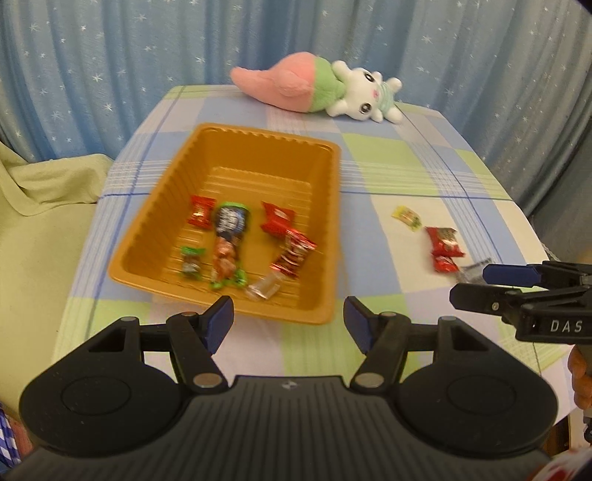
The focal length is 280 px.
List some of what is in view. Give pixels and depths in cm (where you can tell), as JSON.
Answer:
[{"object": "pale green cover", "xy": [41, 207]}, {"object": "orange tray", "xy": [326, 207], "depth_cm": 31.5}, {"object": "long blue-topped pack", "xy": [228, 241], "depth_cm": 30.7}]

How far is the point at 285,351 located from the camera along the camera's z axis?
0.261 meters

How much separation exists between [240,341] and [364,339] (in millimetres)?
190

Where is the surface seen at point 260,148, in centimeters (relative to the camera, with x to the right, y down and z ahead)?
(-4.2, -12.7, 39.2)

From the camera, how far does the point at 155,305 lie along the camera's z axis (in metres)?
0.273

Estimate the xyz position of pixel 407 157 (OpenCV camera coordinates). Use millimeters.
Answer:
(239, -156, 505)

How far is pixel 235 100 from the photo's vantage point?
1.924ft

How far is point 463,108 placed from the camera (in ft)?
2.657

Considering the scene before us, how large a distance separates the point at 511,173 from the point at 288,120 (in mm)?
1215

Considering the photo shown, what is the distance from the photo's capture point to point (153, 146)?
44.6 centimetres

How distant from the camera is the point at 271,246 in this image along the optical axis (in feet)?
1.108

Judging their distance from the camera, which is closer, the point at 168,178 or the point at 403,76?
the point at 168,178

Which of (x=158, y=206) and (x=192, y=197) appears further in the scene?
(x=192, y=197)

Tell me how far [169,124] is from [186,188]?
0.254 metres

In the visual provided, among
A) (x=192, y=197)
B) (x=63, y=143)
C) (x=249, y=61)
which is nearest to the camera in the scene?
(x=192, y=197)

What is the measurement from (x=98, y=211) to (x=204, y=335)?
0.367 metres

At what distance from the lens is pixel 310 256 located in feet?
0.996

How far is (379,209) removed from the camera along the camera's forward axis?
401 millimetres
